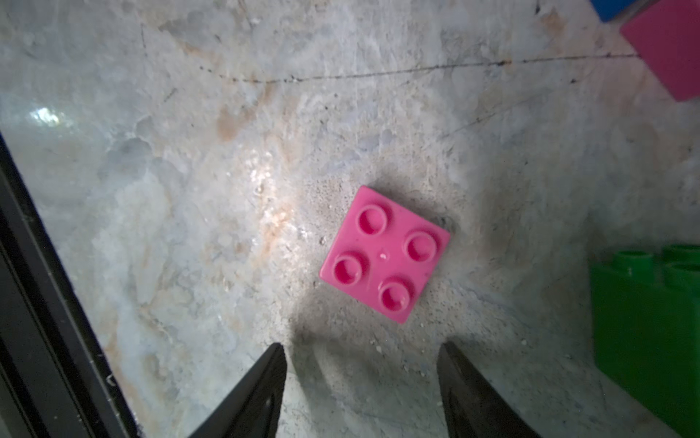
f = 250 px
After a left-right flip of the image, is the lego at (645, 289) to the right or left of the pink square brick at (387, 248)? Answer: left
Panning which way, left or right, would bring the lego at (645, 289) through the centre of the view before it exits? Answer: right
